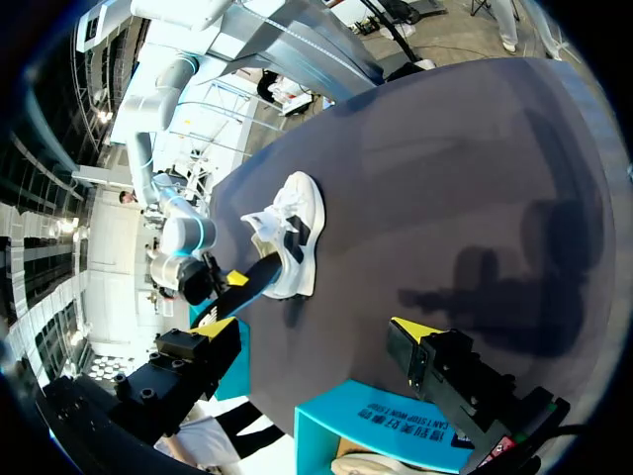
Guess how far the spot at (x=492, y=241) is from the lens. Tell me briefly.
In this image, the depth of the spot at (x=492, y=241) is roughly 21.7 cm.

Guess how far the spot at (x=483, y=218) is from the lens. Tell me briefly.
In this image, the depth of the spot at (x=483, y=218) is roughly 23.0 cm.

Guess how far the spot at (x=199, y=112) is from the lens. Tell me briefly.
In this image, the depth of the spot at (x=199, y=112) is roughly 281.7 cm.

